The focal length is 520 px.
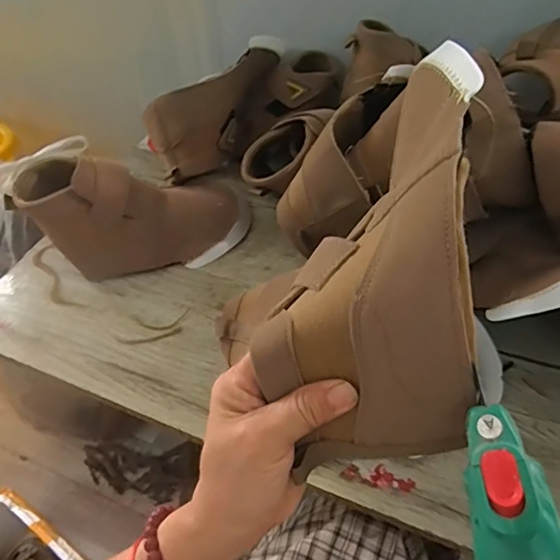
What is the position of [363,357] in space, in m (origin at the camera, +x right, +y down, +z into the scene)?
(0.040, 0.037, 0.253)

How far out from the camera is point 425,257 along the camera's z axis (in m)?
0.24

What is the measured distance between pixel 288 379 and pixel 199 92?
1.729ft

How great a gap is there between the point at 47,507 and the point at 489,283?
0.94 metres

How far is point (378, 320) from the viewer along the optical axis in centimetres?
24.7

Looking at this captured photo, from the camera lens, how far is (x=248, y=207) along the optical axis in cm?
71.1

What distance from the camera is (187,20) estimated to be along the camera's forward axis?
0.95 meters

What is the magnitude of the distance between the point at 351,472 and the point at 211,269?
0.31m

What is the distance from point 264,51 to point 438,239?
61.9cm

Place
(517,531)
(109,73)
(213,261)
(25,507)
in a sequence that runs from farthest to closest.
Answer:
(109,73), (25,507), (213,261), (517,531)

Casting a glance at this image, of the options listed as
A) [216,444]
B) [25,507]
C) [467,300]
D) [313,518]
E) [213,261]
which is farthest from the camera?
[25,507]

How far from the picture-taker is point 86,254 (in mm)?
642

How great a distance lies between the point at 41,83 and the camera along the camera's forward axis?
159.5 centimetres

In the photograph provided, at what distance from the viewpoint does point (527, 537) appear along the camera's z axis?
0.20m

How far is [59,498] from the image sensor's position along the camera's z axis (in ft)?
3.38

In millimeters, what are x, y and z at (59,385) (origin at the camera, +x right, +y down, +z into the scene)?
(-398, 190, 945)

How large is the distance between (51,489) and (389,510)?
829 millimetres

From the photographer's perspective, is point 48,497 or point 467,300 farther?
point 48,497

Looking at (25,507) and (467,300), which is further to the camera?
(25,507)

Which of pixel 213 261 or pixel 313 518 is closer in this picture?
pixel 313 518

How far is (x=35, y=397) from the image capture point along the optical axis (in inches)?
37.79

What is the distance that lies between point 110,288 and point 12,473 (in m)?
0.69

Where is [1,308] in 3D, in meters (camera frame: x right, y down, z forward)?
(-0.341, 0.035, 0.639)
